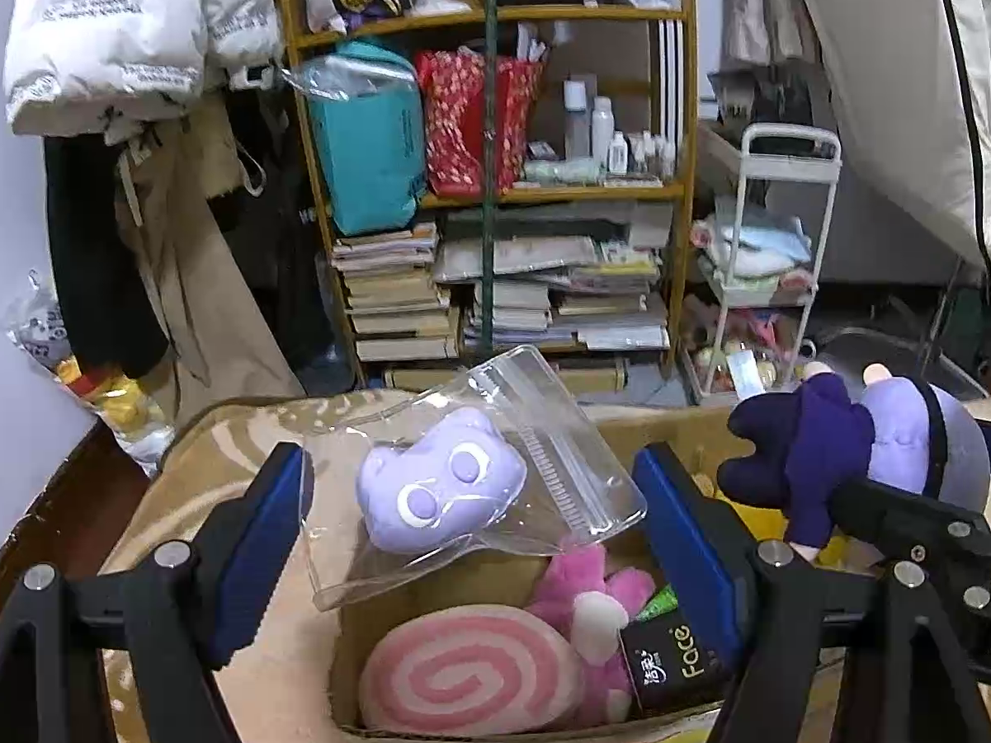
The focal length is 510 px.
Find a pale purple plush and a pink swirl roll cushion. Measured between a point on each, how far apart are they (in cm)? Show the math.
Pale purple plush: pixel (439, 487), depth ≈ 10.3 cm
Pink swirl roll cushion: pixel (472, 677), depth ≈ 13.9 cm
Gap in the image plane ≈ 8.5 cm
Depth gap = 13.9 - 10.3 = 3.6 cm
Straight-line distance = √(gap in the image plane² + depth gap²) = √(8.5² + 3.6²) = 9.2 cm
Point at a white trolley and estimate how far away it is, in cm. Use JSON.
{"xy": [769, 273], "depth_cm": 75.2}
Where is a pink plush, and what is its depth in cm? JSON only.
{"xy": [587, 603], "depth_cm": 21.3}
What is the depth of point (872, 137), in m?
0.667
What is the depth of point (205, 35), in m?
0.550
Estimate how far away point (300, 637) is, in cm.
24.1
